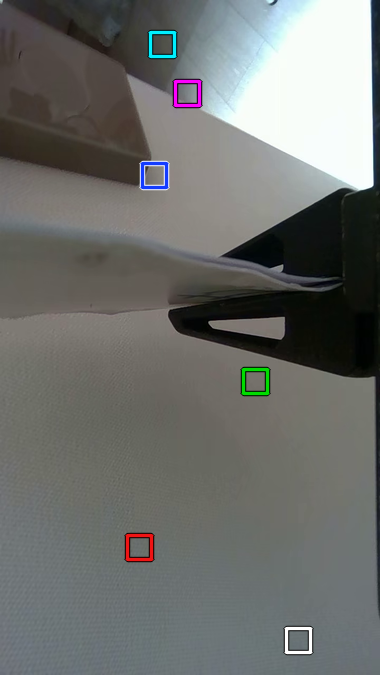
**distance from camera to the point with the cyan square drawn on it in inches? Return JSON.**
{"value_in": 51.5}

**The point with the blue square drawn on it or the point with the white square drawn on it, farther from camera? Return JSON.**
{"value": "point with the blue square drawn on it"}

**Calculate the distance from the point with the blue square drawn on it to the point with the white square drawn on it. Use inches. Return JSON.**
{"value_in": 11.2}

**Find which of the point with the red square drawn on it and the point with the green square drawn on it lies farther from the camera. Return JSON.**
{"value": "point with the green square drawn on it"}

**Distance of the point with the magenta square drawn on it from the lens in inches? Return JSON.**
{"value_in": 50.1}

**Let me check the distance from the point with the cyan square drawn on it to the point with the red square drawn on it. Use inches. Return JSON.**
{"value_in": 67.2}

